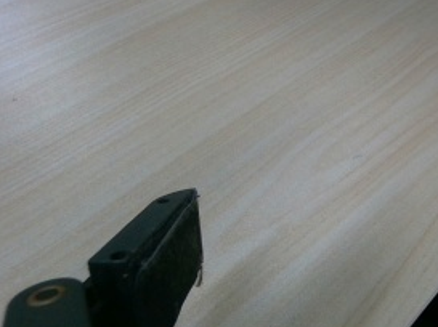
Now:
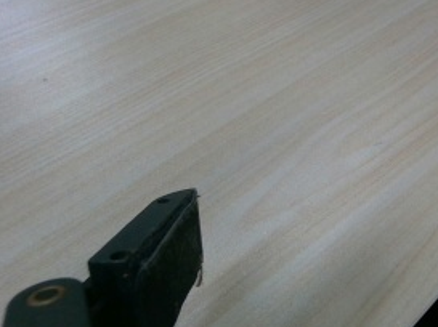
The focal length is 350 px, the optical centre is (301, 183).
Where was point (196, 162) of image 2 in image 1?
[172, 182]
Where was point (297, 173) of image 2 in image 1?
[276, 190]
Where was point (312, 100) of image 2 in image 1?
[290, 113]
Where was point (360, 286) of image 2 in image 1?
[340, 305]
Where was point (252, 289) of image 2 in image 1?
[231, 312]
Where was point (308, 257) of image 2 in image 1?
[288, 277]
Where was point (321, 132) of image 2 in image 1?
[300, 146]
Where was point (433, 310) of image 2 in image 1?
[415, 326]
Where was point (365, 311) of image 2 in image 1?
out of view
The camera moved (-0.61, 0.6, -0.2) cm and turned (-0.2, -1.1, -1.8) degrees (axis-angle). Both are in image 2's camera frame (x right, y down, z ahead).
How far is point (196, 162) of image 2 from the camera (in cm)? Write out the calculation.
Match in image 1: (172, 182)
Lens distortion: small
Corrected for the turn = (172, 182) rotated by (0.2, 1.1, 1.8) degrees = (180, 177)
Shift in x = 180 - 196 = -16 px
Pixels from centre = 180 - 301 = -121 px
Depth = (focal length * move right - pixels from centre * move ahead) / shift = (350 * (-0.61) - (-121) * (-0.2)) / (-16) = (-213.5 - 24.2) / (-16) = -237.7 / (-16) = 14.9 cm
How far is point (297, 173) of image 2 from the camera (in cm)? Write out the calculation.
Match in image 1: (276, 190)
Lens distortion: small
Corrected for the turn = (276, 190) rotated by (0.2, 1.1, 1.8) degrees = (283, 188)
Shift in y = 188 - 173 = 15 px
Pixels from centre = 188 - 183 = 5 px
Depth = (focal length * move down - pixels from centre * move ahead) / shift = (350 * 0.6 - 5 * (-0.2)) / 15 = (210 - (-1)) / 15 = 211 / 15 = 14.1 cm
